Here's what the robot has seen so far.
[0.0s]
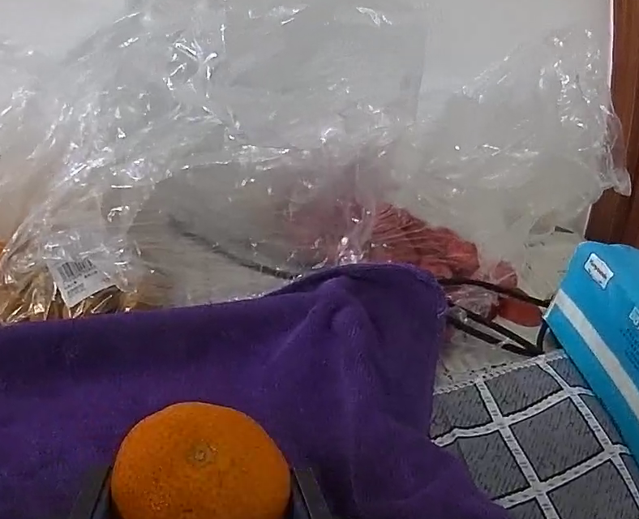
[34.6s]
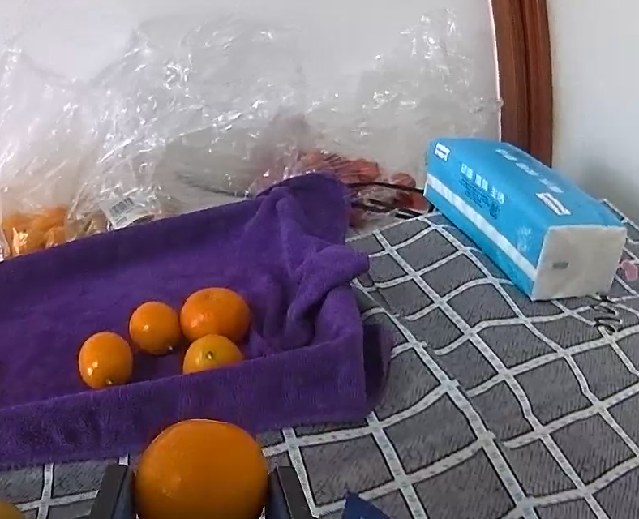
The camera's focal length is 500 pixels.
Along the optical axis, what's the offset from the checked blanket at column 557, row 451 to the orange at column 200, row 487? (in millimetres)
About -116 mm
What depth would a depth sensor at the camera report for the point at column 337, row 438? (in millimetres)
About 229 mm
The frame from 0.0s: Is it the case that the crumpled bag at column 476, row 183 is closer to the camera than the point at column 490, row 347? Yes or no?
No
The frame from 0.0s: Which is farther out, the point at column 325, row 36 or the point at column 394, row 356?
The point at column 394, row 356
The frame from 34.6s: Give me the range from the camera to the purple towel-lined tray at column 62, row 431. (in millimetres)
About 212 mm
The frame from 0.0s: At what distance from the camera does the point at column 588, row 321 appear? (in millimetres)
About 237 mm
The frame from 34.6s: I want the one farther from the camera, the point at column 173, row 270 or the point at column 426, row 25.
The point at column 426, row 25
